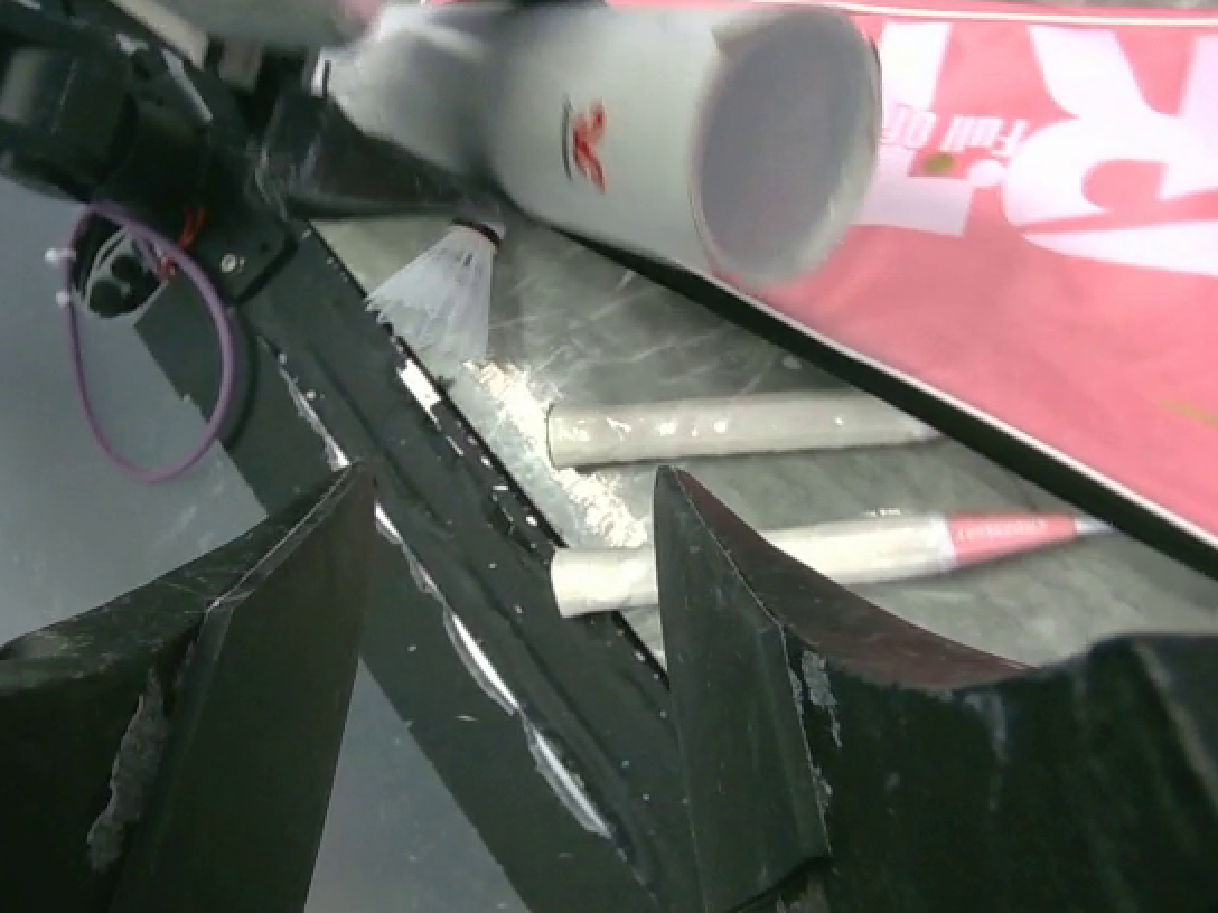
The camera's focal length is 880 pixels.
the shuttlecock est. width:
6.1 cm
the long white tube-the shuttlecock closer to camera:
the long white tube
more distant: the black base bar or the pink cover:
the black base bar
